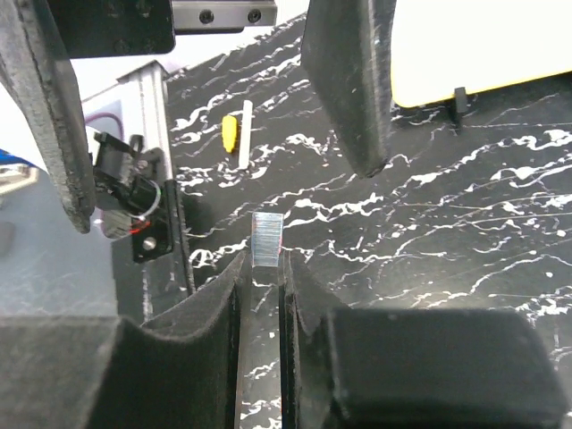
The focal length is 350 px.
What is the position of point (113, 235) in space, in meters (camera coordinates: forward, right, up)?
(0.575, -0.284, -0.029)

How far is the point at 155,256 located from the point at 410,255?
1.194 ft

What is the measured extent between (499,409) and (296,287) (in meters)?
0.07

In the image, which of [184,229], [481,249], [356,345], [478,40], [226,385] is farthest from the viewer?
[184,229]

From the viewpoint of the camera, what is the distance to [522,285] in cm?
37.2

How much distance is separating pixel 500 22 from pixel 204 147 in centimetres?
44.2

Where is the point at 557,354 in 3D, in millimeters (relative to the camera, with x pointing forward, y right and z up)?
(343, 267, -135)

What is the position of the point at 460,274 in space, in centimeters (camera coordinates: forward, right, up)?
(39.5, 19.7, -6.4)

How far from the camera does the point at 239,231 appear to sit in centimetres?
50.4

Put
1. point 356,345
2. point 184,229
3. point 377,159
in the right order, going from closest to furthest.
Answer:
point 356,345 → point 377,159 → point 184,229

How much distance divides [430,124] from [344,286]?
0.24 m

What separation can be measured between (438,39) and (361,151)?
407 millimetres

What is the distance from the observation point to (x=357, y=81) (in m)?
0.11

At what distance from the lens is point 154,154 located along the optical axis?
23.66 inches

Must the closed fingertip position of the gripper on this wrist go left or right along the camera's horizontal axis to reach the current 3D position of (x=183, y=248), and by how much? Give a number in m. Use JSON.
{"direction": "left", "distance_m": 0.145}

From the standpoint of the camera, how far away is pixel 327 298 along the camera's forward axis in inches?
3.57

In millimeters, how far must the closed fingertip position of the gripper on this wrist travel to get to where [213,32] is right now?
101

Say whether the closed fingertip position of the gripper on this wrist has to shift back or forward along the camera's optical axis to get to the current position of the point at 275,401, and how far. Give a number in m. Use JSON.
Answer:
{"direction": "forward", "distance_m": 0.259}

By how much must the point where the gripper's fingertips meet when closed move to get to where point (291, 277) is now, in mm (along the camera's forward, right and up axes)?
(-42, 10, -1)

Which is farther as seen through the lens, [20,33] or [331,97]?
[331,97]

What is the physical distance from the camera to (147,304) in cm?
50.9

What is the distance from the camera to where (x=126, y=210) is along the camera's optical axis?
0.52 m

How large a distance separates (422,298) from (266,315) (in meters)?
0.19

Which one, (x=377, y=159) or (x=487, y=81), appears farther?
(x=487, y=81)

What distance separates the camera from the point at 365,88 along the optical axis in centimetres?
11.1

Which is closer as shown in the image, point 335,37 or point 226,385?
point 226,385

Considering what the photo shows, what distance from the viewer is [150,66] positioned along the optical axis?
70.2 cm
